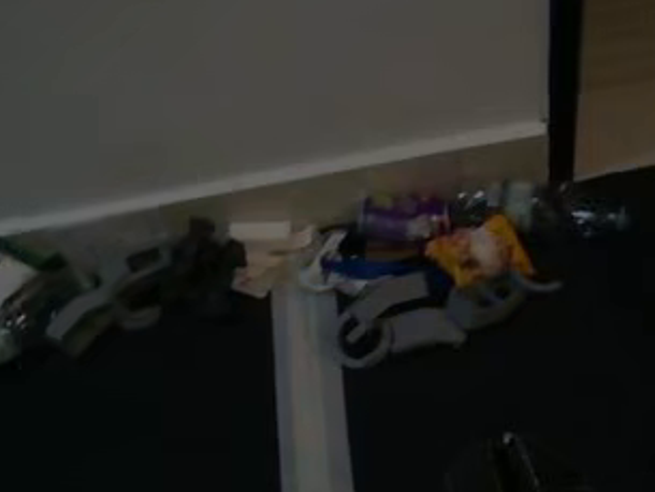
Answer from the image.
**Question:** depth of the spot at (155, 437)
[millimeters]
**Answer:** 586 millimeters.

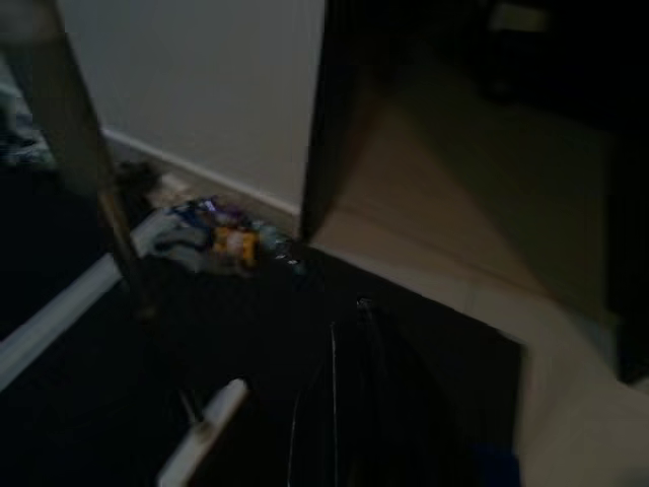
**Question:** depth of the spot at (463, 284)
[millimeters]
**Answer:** 687 millimeters.

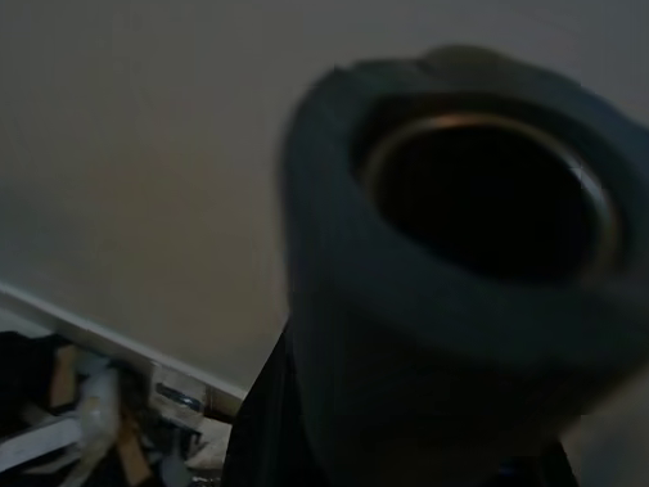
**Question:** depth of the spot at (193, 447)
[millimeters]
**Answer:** 590 millimeters.

